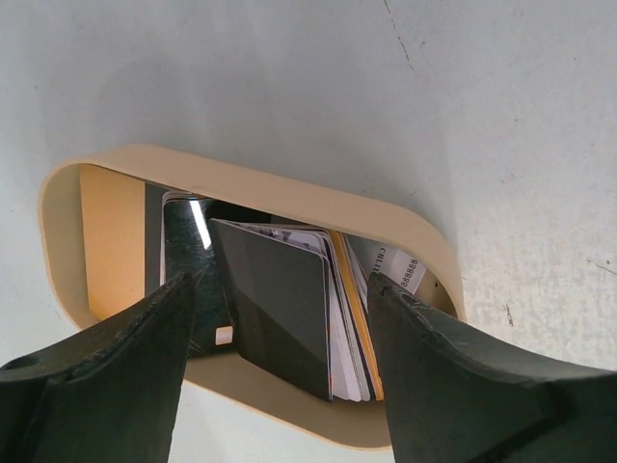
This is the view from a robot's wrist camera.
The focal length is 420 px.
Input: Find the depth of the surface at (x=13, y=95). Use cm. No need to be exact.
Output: 22
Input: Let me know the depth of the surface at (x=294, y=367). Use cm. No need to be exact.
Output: 18
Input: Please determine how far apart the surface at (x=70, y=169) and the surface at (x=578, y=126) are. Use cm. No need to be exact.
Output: 20
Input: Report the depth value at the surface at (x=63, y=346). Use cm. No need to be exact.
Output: 8
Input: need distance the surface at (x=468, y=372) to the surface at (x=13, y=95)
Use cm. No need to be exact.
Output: 26
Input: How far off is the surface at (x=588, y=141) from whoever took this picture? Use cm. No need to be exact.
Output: 15
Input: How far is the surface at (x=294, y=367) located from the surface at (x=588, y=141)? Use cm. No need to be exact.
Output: 14
